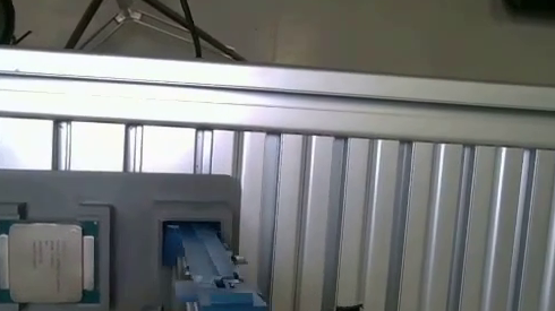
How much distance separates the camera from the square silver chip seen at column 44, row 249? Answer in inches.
Estimated at 9.2in.

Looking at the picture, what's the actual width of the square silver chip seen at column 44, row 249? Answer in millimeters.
Maybe 37mm.

